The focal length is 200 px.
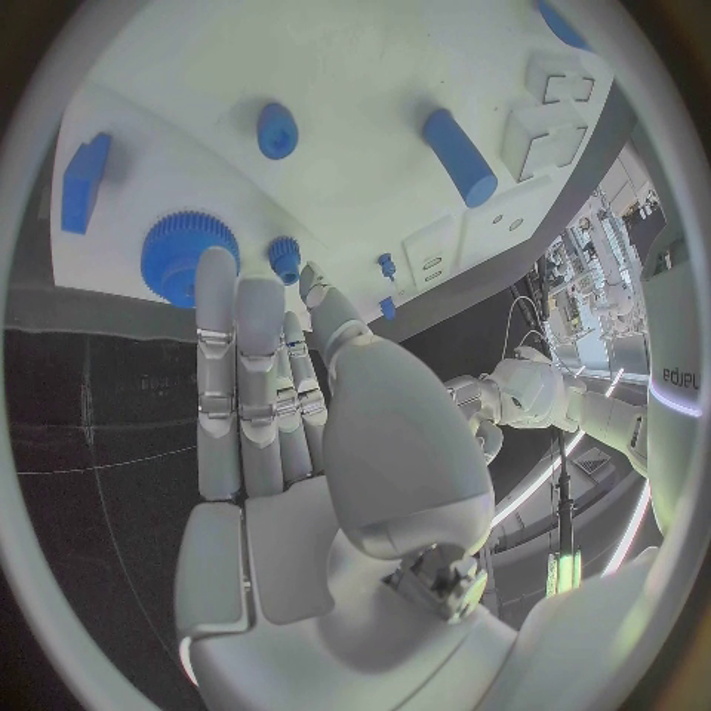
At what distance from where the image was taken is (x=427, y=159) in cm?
9.3

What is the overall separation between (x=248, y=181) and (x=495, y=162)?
0.168 metres

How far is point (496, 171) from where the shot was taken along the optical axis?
107 mm

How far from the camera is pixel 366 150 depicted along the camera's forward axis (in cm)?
8.2

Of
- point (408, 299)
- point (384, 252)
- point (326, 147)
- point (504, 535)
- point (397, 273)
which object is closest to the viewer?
point (326, 147)

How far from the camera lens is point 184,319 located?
14.5 cm

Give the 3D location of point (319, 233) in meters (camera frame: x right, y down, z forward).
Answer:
(-0.021, -0.067, 0.127)

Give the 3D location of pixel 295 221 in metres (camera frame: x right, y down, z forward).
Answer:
(-0.033, -0.066, 0.110)

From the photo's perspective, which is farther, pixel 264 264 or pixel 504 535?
pixel 504 535

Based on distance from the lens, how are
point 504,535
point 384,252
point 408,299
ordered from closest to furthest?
1. point 384,252
2. point 408,299
3. point 504,535

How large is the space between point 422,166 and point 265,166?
0.299 feet

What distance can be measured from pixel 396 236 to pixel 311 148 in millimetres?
105

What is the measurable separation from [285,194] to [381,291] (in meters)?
0.186

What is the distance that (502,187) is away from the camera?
124 mm

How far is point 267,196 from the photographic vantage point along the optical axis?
8.6 cm

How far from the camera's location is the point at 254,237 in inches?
4.20

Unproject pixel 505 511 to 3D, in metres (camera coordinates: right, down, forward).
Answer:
(1.844, 1.478, 1.647)

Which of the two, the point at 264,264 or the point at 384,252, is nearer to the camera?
the point at 264,264

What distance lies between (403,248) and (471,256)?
146mm

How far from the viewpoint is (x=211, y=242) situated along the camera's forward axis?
3.11 inches

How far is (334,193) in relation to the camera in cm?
10.1

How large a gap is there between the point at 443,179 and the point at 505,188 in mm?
83

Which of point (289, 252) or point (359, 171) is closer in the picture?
point (359, 171)
